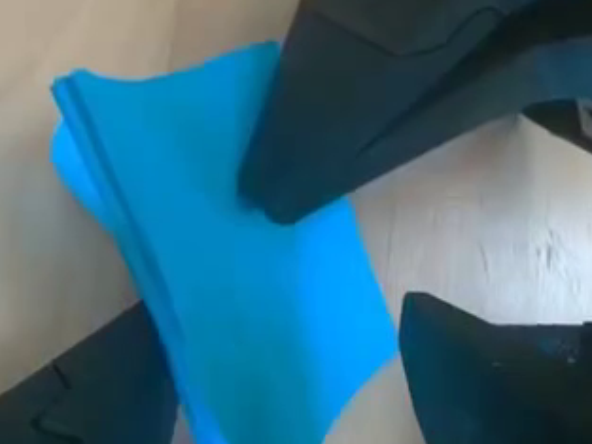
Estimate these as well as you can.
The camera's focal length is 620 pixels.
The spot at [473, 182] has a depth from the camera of 18 cm.
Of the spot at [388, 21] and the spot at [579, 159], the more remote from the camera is the spot at [579, 159].
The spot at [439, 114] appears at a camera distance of 11 cm.
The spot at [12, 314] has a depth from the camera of 8 cm.
